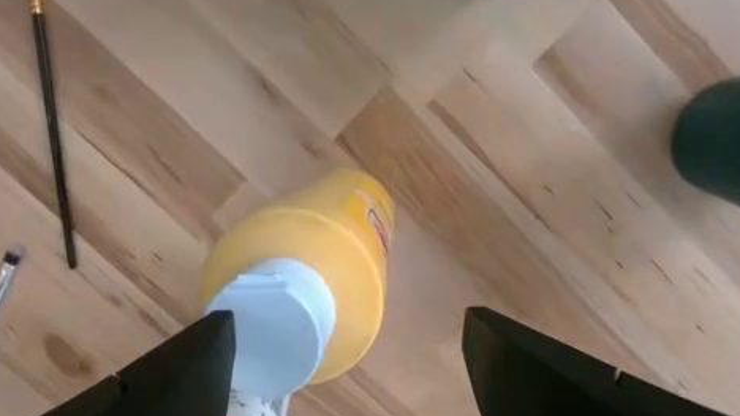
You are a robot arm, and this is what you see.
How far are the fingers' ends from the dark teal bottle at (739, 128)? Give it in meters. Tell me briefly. The dark teal bottle at (739, 128) lies roughly 0.196 meters from the fingertips.
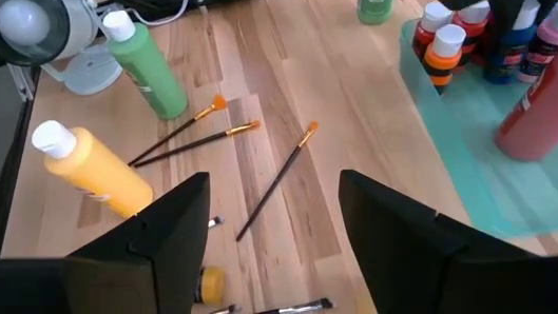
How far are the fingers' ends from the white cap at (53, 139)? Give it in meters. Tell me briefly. The white cap at (53, 139) lies roughly 0.255 meters from the fingertips.
